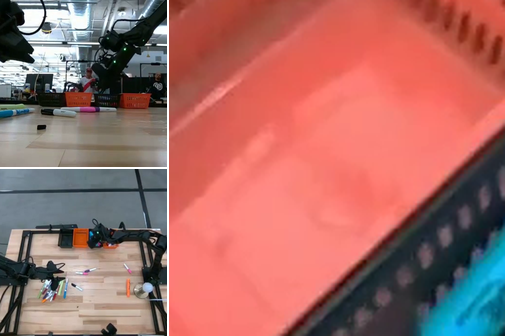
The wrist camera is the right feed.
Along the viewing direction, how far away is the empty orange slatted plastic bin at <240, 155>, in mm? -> 216 mm.
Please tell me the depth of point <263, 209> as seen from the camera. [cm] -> 20.5 cm.
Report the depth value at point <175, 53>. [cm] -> 21.2 cm.
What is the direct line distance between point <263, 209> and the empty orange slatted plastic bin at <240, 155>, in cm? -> 2.2 cm.
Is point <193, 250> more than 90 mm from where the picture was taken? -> Yes.
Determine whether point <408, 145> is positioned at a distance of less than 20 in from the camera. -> Yes.
